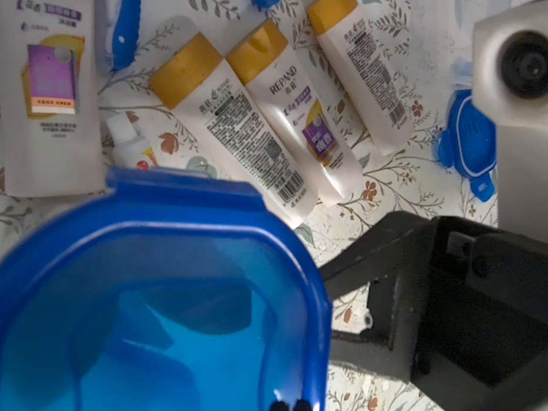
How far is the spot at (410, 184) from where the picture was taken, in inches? Around 13.5 inches
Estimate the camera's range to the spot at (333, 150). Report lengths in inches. Around 10.2 inches
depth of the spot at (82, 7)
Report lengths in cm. Around 17.7 centimeters
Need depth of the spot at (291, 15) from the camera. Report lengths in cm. Around 26.7 centimeters
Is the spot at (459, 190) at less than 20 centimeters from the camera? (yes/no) No
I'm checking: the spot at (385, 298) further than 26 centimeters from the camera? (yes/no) No
